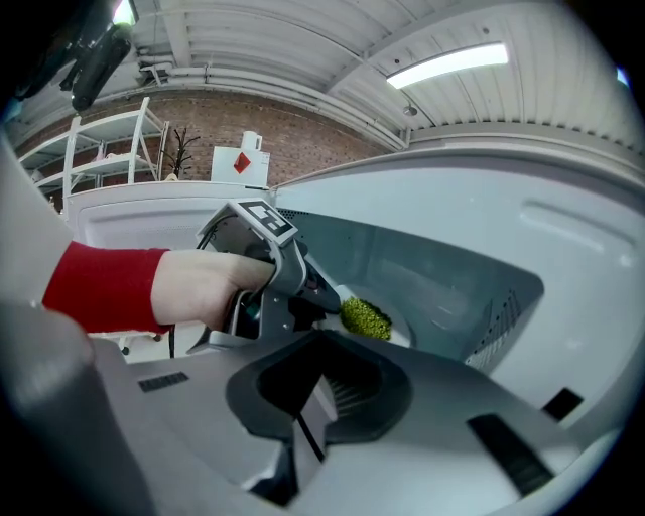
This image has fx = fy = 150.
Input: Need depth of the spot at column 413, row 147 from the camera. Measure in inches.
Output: 93.7
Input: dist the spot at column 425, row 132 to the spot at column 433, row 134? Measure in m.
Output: 0.176
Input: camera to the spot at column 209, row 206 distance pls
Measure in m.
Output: 0.176
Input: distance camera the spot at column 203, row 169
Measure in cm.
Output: 144.7
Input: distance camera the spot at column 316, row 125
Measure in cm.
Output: 187.6
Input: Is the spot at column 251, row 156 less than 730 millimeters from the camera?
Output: no
